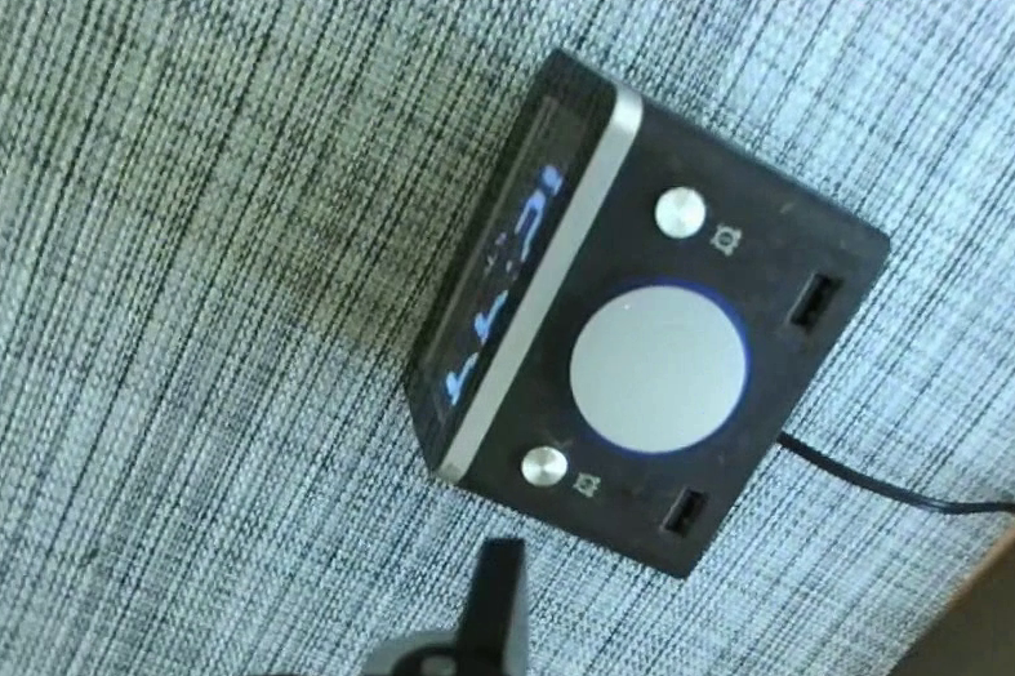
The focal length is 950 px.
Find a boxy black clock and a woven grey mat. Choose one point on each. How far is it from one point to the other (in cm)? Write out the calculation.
Boxy black clock: at (649, 319), depth ≈ 20.7 cm
Woven grey mat: at (163, 367), depth ≈ 26.6 cm
Gap across the image ≈ 13.4 cm
Depth gap = 26.6 − 20.7 = 5.9 cm
Total distance = √(gap across the image² + depth gap²) = √(13.4² + 5.9²) = 14.6 cm
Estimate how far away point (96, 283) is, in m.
0.251
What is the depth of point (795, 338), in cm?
21.4
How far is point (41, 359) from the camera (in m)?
0.259
